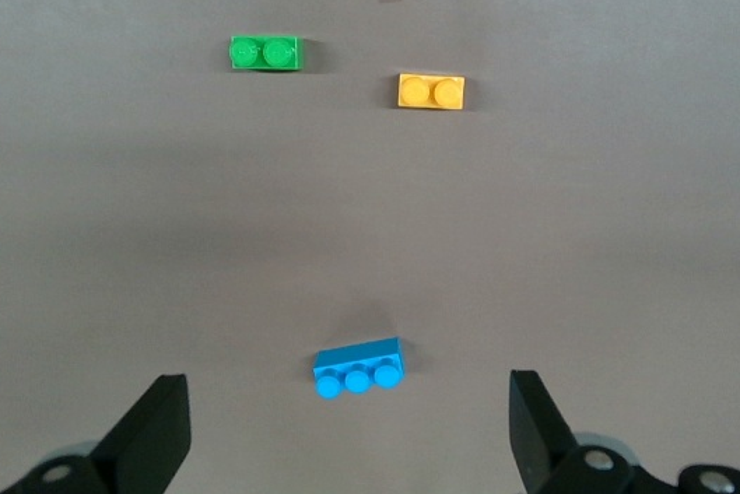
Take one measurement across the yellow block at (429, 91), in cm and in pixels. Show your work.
Real span: about 6.2 cm
Edge pixels: (398, 90), (464, 93)
Span in the image = sqrt((464 - 398)^2 + (93 - 90)^2) = 66 px
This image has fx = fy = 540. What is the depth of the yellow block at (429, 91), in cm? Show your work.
Distance = focal length * real span / span in the image = 540 * 6.2 / 66 = 50.7 cm
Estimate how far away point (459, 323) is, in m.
0.611
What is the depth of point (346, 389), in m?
0.629
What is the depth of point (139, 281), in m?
0.605
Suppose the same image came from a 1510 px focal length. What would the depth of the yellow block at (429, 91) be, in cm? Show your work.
Distance = focal length * real span / span in the image = 1510 * 6.2 / 66 = 141.8 cm
